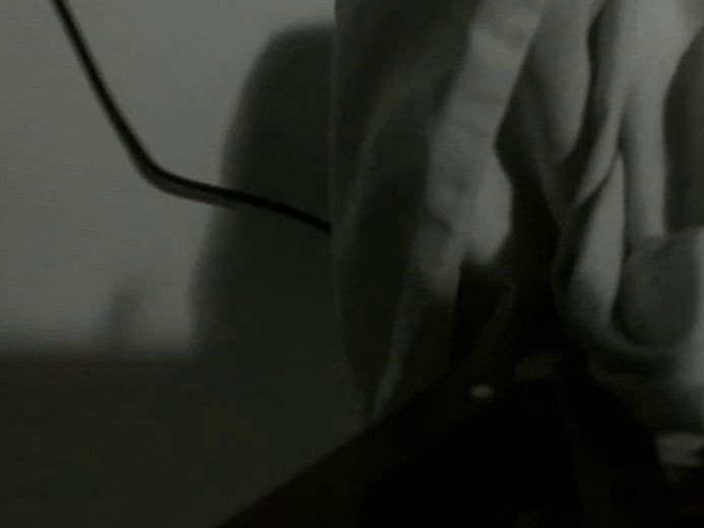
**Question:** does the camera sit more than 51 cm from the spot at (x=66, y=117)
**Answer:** No.

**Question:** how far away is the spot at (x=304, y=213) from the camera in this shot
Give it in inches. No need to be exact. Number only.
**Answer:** 12

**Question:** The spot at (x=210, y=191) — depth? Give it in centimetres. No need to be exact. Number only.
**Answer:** 31

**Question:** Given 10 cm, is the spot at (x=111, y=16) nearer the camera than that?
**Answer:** No.

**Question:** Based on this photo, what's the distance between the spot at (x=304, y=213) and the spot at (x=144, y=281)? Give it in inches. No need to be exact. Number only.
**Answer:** 3

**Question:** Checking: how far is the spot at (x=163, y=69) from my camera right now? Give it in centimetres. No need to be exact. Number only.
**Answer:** 30

